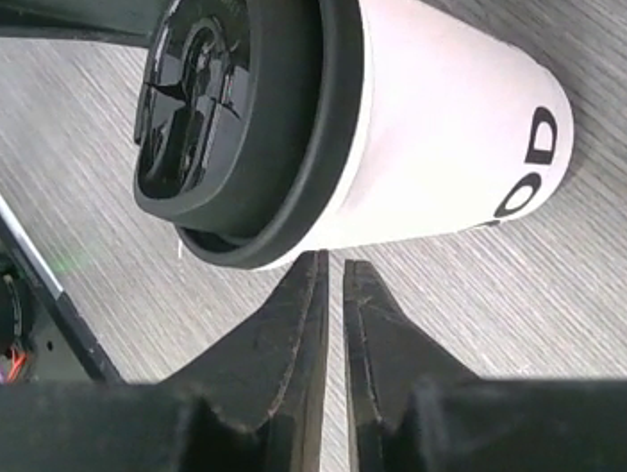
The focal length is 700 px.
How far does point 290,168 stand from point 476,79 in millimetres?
67

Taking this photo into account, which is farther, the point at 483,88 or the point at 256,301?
the point at 256,301

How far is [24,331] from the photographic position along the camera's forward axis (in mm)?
447

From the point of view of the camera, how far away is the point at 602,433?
0.032 meters

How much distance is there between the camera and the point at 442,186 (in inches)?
7.42

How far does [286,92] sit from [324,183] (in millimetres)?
21

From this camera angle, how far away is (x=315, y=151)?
0.147m

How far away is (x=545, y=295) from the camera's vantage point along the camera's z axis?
260 mm

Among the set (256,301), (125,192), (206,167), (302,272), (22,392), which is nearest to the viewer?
(22,392)

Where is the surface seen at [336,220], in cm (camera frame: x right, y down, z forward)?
(0.6, -0.4, 16.3)

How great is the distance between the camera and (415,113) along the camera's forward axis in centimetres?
16.8

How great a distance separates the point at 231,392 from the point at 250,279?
0.271 metres

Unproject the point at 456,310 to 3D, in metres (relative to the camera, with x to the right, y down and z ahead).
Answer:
(0.058, 0.030, 0.283)

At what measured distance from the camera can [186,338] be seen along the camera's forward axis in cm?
38.0

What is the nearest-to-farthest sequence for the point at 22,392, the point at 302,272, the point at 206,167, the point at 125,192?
the point at 22,392 → the point at 302,272 → the point at 206,167 → the point at 125,192

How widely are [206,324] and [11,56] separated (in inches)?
8.67

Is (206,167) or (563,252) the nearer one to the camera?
(206,167)

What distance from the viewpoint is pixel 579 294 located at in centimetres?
25.3

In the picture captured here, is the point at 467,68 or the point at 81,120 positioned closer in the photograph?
the point at 467,68

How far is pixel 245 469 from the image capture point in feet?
0.175

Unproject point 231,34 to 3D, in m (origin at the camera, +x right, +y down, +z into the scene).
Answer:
(-0.019, -0.046, 0.159)

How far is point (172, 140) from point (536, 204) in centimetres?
13.9

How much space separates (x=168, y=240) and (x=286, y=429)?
0.311m
